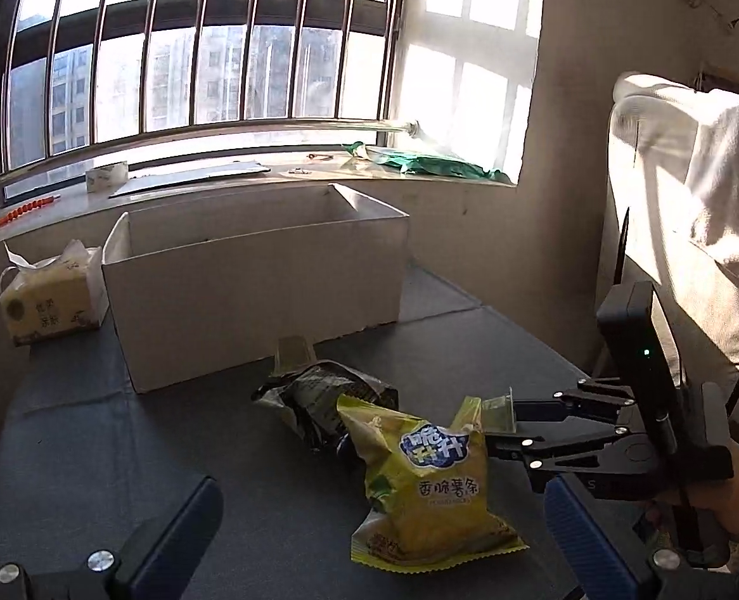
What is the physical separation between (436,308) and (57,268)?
46.1 centimetres

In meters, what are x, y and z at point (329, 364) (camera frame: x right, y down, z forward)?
(-0.027, 0.043, 0.258)

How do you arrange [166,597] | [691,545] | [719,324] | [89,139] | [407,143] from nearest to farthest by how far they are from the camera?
[166,597], [691,545], [719,324], [89,139], [407,143]

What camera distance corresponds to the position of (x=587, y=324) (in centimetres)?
117.6

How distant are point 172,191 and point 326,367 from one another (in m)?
0.429

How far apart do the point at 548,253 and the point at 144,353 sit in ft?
3.010

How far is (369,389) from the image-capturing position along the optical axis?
0.248 meters

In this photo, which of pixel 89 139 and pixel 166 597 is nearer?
pixel 166 597

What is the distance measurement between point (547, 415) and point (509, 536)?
117 millimetres

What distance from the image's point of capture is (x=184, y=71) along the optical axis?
0.757 meters

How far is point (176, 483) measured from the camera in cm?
21.5

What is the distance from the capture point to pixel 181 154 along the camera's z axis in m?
0.934

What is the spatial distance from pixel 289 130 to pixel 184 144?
0.293 m

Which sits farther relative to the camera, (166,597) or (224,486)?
(224,486)

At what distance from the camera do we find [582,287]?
3.484 ft

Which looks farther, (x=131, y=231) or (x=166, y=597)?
(x=131, y=231)

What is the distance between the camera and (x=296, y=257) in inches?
12.86

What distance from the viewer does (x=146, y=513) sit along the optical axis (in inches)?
7.43

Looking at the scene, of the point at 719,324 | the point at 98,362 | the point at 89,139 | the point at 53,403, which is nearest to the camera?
the point at 53,403

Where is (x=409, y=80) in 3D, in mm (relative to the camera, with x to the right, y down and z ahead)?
(112, -674, 1048)

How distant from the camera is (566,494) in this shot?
0.282 ft

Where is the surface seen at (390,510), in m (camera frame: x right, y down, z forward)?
(0.009, 0.101, 0.168)

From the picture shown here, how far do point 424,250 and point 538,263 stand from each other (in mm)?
366
